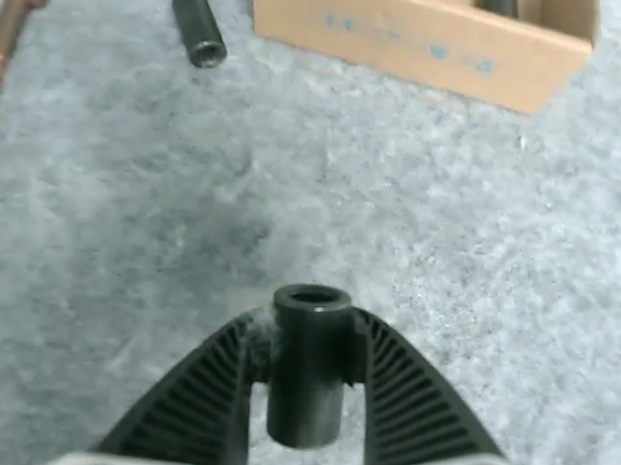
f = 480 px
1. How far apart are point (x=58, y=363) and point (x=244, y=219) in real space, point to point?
Approx. 9.0 centimeters.
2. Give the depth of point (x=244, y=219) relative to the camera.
Approx. 21.5 centimeters.
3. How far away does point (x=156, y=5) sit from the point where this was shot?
Approx. 24.9 centimeters.
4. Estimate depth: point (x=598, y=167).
Approx. 24.5 centimeters.
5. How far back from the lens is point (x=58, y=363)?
Approx. 19.0 centimeters.
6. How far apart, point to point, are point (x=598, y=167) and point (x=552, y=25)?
Approx. 8.0 centimeters.
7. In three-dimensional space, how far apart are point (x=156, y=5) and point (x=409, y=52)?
Approx. 12.9 centimeters.
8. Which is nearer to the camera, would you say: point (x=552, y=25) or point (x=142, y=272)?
Point (x=142, y=272).
